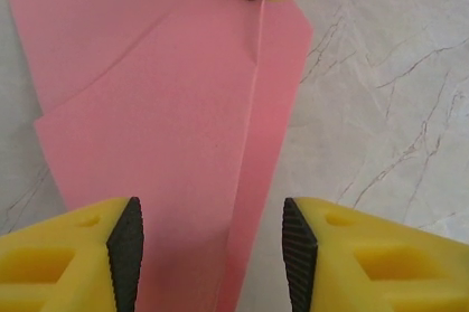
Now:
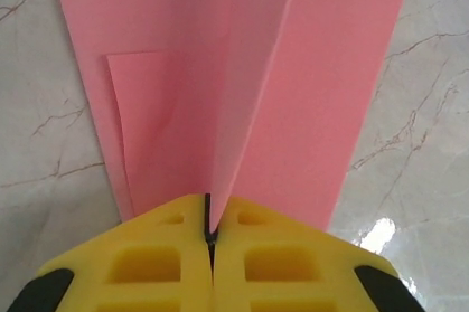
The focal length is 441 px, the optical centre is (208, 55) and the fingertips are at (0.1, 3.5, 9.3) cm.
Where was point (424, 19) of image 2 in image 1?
[420, 40]
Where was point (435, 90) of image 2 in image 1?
[442, 99]
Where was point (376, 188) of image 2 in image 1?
[401, 193]
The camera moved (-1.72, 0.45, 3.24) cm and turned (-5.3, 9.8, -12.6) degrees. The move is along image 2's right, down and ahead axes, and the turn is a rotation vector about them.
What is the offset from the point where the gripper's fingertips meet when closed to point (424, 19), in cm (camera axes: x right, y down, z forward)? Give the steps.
In image 1: (420, 40)
Lens distortion: small
With the camera's turn undone = (420, 40) rotated by (5.3, -9.8, 12.6) degrees = (337, 37)
Shift in x = 337 - 424 = -87 px
Pixels from centre = 337 - 208 = 129 px
Depth = (focal length * move right - pixels from centre * move ahead) / shift = (441 * (-1.72) - 129 * 3.24) / (-87) = (-758.52 - 417.96) / (-87) = -1176.48 / (-87) = 13.5 cm
Right of the camera = (x - centre x) * depth / focal length = (424 - 208) * 13.5 / 441 = 6.6 cm
Down from the camera = (y - centre y) * depth / focal length = (19 - 55) * 13.5 / 441 = -1.1 cm
Offset = (right, down, depth) - fingertips = (6.6, -1.1, 13.5) - (0.1, 3.5, 9.3) = (6.5, -4.6, 4.2) cm
Between the fingers? no
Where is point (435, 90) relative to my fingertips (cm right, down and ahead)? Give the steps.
In image 1: (442, 99)
Lens distortion: small
With the camera's turn undone = (442, 99) rotated by (5.3, -9.8, 12.6) degrees = (342, 95)
Shift in x = 342 - 435 = -93 px
Pixels from centre = 342 - 208 = 134 px
Depth = (focal length * move right - pixels from centre * move ahead) / shift = (441 * (-1.72) - 134 * 3.24) / (-93) = (-758.52 - 434.16) / (-93) = -1192.68 / (-93) = 12.8 cm
Right of the camera = (x - centre x) * depth / focal length = (435 - 208) * 12.8 / 441 = 6.6 cm
Down from the camera = (y - centre y) * depth / focal length = (90 - 55) * 12.8 / 441 = 1.0 cm
Offset = (right, down, depth) - fingertips = (6.6, 1.0, 12.8) - (0.1, 3.5, 9.3) = (6.5, -2.5, 3.5) cm
Between the fingers? no
